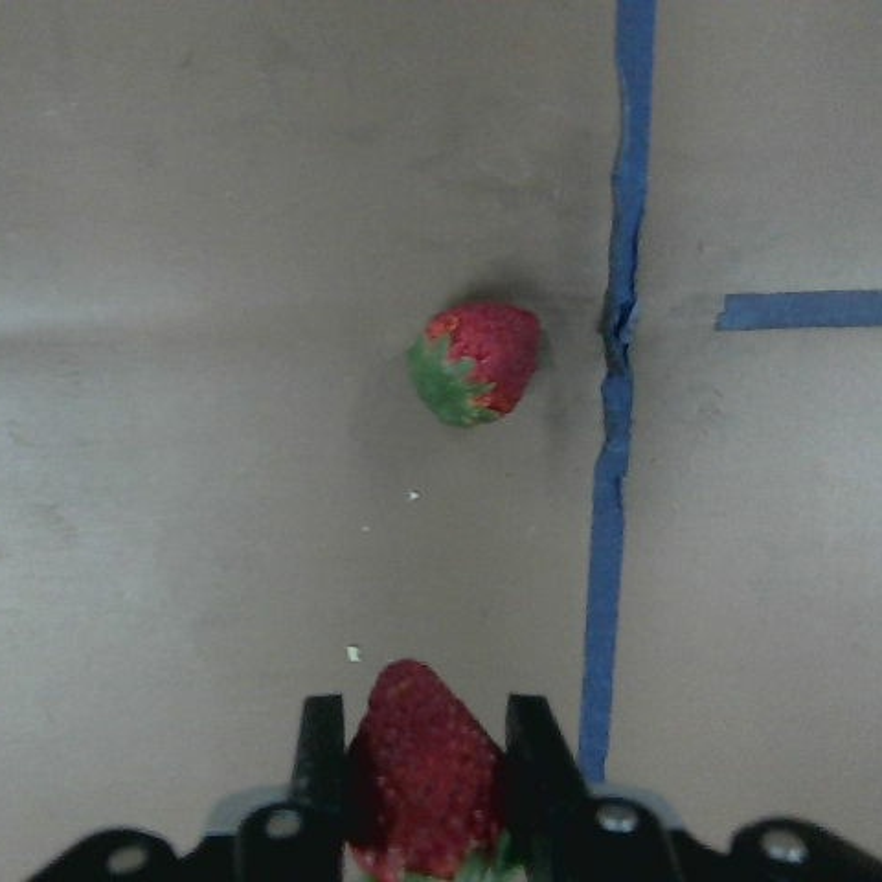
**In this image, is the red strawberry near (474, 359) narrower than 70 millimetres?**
Yes.

